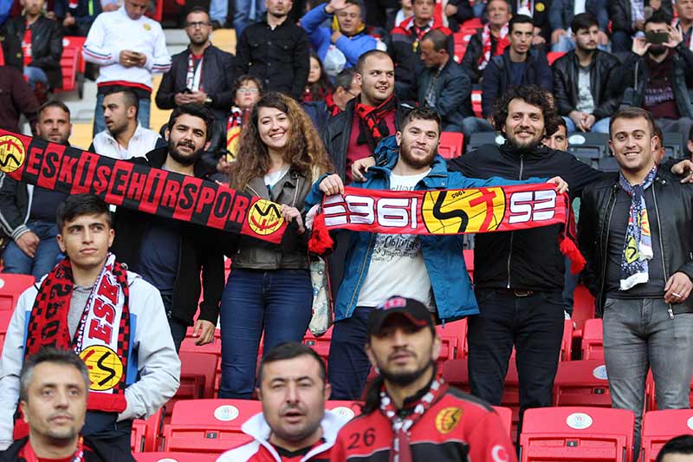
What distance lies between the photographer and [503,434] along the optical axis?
420 cm

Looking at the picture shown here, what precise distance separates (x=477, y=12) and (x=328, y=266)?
7.77 m

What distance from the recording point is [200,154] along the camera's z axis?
7.37m

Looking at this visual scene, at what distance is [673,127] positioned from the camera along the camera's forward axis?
35.9 feet

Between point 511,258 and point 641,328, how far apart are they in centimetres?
75

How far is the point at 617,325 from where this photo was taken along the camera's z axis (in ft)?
22.4

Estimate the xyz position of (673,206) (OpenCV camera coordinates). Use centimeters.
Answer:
(169, -13, 683)

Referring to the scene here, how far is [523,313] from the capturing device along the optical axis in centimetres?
683

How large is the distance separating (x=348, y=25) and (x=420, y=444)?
8005 millimetres

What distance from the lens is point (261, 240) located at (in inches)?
278

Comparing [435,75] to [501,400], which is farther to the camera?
[435,75]

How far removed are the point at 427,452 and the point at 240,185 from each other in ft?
10.8

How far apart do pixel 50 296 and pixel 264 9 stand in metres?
8.79

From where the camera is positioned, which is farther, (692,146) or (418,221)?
(692,146)

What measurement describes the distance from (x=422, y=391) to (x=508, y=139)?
312 centimetres

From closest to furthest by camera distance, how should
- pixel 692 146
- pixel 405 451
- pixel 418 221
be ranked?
pixel 405 451 → pixel 418 221 → pixel 692 146

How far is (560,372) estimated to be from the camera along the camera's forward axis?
7633 mm

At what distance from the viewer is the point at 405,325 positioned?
170 inches

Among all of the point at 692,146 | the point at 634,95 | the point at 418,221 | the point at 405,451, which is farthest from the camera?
the point at 634,95

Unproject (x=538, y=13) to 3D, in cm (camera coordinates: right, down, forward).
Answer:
(201, -227, 1382)

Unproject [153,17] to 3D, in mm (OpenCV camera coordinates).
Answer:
(-2114, -2337, 14492)

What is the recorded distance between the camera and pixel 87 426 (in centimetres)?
554

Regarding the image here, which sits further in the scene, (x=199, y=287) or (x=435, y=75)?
(x=435, y=75)
